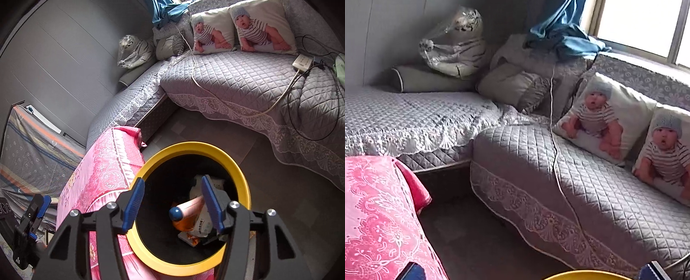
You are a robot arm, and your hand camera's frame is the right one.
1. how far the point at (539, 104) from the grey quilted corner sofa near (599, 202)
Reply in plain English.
91 cm
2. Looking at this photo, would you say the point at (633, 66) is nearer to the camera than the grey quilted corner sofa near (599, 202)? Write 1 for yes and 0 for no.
0
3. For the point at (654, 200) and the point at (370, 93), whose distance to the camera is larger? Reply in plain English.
Farther: the point at (370, 93)
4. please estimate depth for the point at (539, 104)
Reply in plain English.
It's about 156 cm away.
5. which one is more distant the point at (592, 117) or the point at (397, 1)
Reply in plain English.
The point at (397, 1), by depth.
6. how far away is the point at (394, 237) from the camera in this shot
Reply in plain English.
The depth is 31 cm.
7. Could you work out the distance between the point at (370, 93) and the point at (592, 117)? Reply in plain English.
About 127 cm, straight-line.
